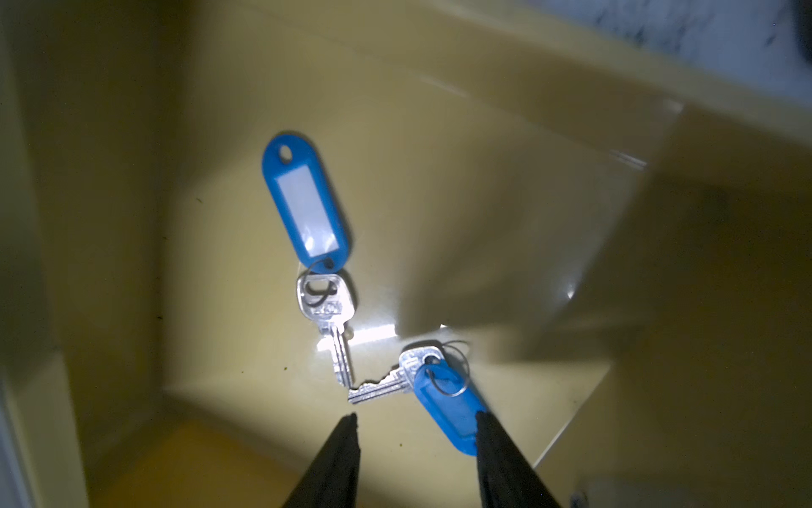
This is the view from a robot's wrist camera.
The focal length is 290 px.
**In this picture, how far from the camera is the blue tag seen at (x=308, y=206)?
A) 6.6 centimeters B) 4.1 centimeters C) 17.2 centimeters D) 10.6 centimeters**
D)

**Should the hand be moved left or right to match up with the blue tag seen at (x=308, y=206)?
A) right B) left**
B)

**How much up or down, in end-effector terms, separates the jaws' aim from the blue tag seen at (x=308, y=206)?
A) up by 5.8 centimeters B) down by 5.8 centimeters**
A)

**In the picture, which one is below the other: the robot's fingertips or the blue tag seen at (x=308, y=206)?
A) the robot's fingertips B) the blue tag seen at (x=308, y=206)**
A)

